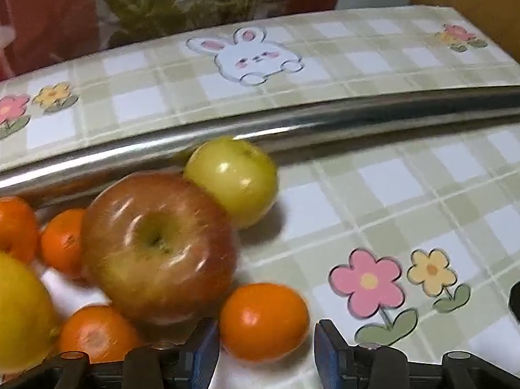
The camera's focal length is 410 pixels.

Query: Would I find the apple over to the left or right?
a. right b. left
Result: b. left
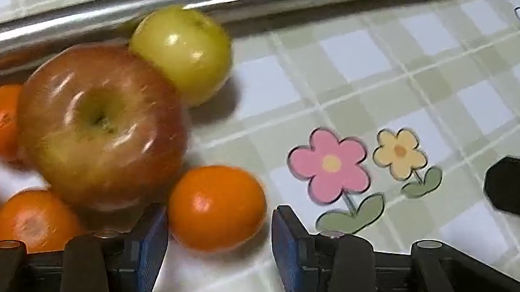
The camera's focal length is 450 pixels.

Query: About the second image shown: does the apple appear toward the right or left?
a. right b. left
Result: b. left
